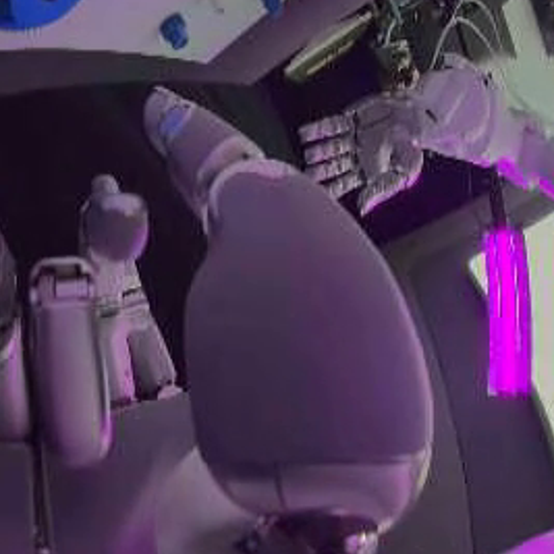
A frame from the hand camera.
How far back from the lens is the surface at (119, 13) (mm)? 132 millimetres
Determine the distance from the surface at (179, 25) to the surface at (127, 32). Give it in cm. 4.4 centimetres
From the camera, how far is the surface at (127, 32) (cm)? 15.9 centimetres
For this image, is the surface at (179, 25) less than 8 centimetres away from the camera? nope
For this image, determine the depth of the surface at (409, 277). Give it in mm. 2561 millimetres
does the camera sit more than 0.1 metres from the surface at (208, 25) yep
